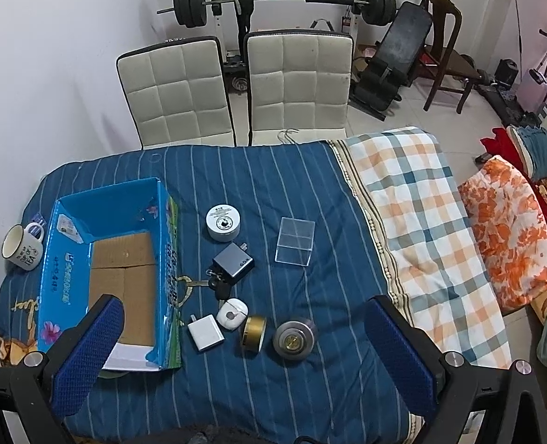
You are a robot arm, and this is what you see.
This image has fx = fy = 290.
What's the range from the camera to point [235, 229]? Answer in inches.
22.4 inches
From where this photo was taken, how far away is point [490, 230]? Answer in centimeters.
60.5 centimeters
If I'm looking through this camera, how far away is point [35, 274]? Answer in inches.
20.1 inches
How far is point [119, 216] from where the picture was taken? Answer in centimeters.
54.8 centimeters
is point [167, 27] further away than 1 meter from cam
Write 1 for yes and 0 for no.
1
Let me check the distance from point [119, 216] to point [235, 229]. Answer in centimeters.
25.4 centimeters
